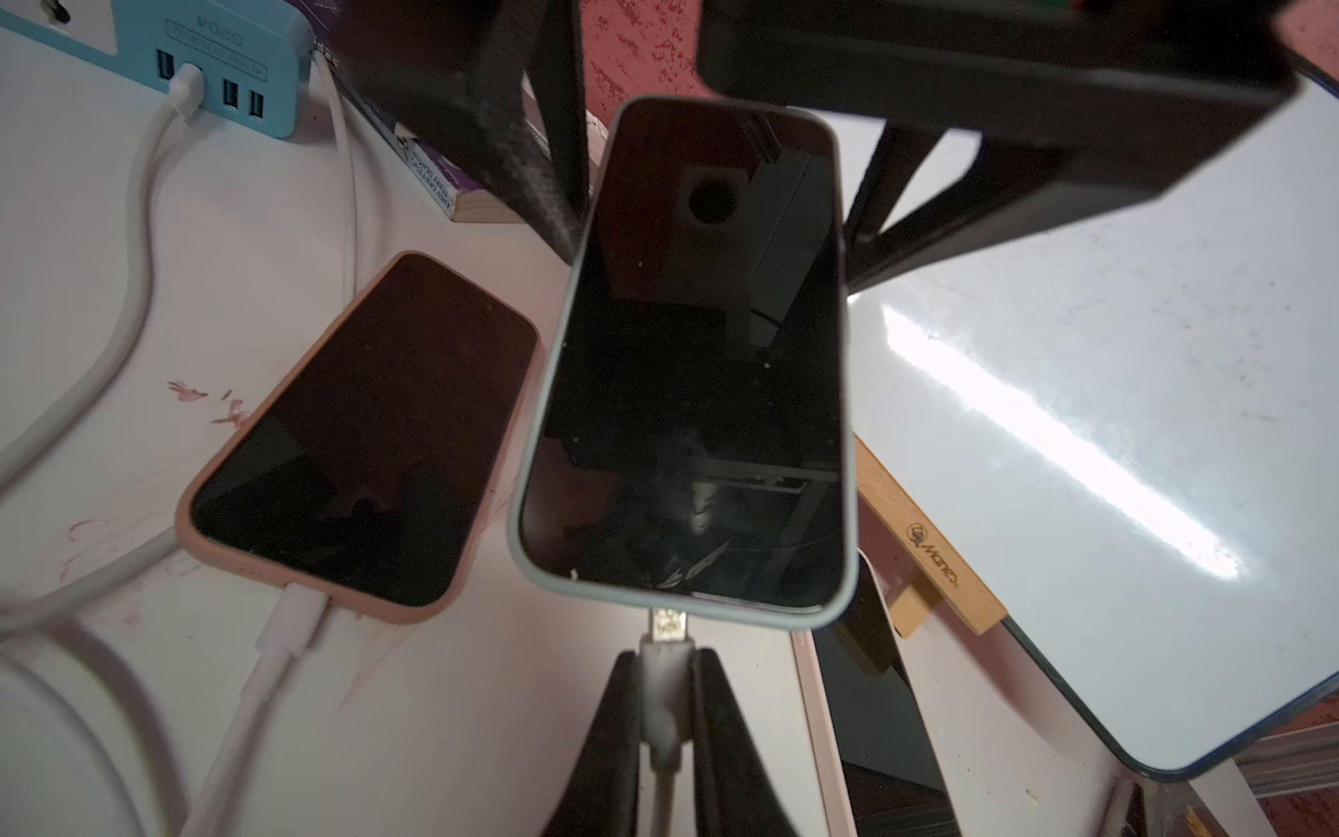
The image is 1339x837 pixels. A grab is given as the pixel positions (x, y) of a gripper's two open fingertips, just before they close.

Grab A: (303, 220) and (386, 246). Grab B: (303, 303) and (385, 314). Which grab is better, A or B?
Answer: A

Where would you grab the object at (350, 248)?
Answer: [[310, 248], [379, 261]]

